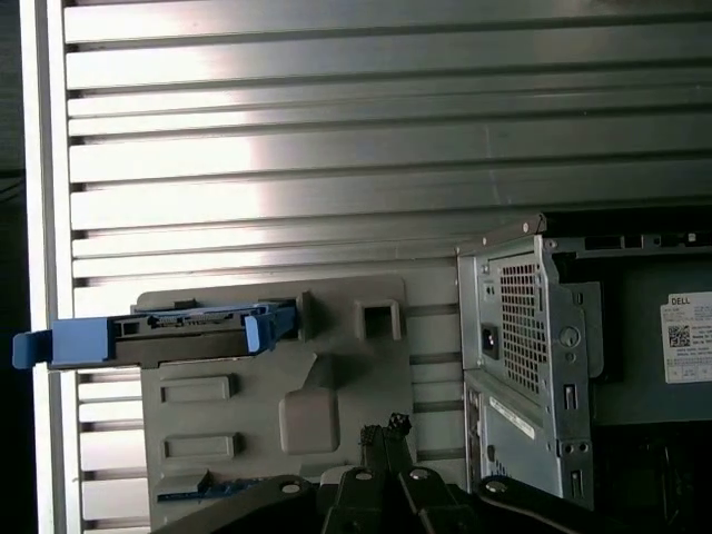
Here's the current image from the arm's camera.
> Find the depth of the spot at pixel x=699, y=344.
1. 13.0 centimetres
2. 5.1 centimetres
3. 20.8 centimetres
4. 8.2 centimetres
3
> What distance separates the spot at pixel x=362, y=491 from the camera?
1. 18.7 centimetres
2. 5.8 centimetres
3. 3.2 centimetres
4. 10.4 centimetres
4
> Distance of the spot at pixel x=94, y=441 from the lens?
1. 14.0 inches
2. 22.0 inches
1
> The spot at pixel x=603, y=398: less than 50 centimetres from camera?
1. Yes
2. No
1
